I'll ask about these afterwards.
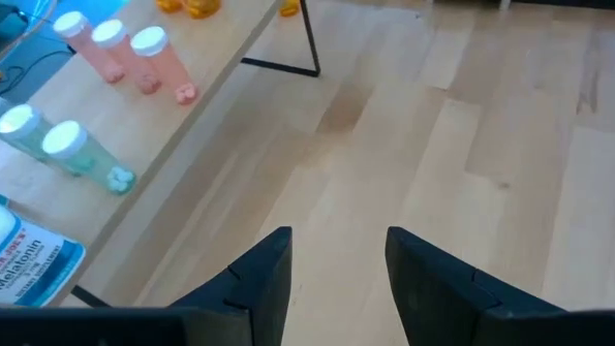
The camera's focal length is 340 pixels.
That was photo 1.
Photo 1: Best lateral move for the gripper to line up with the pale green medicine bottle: left.
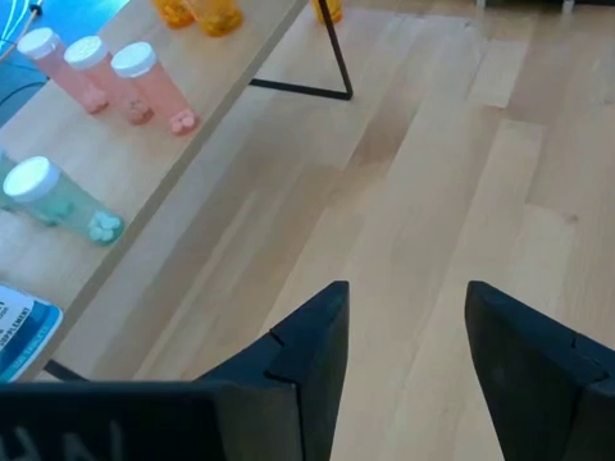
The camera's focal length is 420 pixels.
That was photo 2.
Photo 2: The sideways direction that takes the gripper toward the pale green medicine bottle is left.
